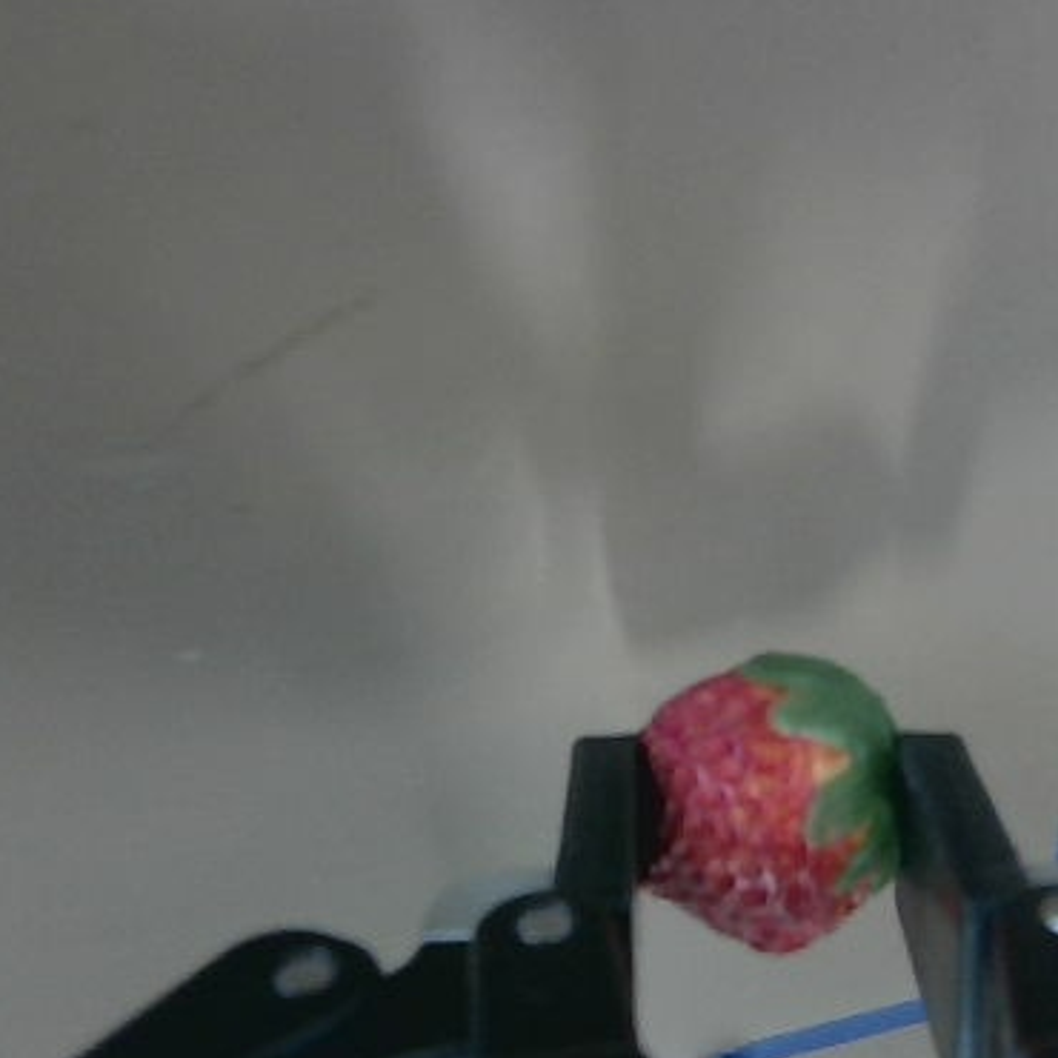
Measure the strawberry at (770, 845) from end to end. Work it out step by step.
Actual size ≈ 3.2 cm
Edge pixels: (765, 656), (773, 950)
Size in pixels = sqrt((773 - 765)^2 + (950 - 656)^2) = 294 px
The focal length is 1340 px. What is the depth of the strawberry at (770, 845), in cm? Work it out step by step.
Distance = focal length * actual size / size in pixels = 1340 * 3.2 / 294 = 14.6 cm
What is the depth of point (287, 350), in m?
0.140
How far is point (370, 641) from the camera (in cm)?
16.9
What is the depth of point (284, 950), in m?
0.105
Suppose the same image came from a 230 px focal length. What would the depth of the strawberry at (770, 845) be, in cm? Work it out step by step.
Distance = focal length * actual size / size in pixels = 230 * 3.2 / 294 = 2.5 cm
